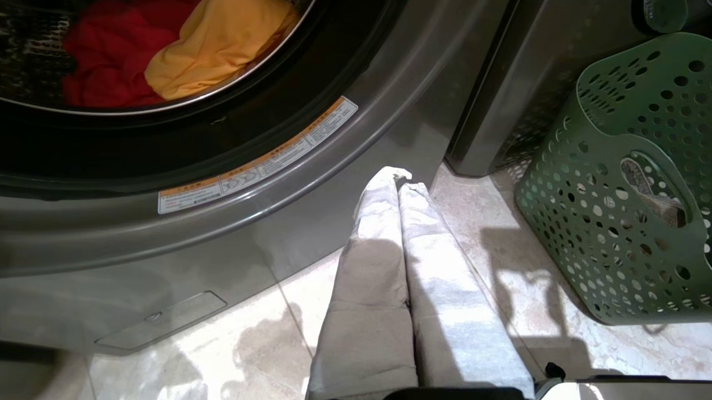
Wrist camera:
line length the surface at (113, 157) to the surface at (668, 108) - 82.5 cm.
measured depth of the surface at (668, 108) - 68.2 cm.
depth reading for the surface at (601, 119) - 70.3 cm.
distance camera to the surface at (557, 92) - 61.6 cm.
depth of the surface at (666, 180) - 46.1 cm.
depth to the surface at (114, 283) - 42.8 cm.
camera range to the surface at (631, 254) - 55.2 cm.
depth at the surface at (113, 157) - 37.7 cm.
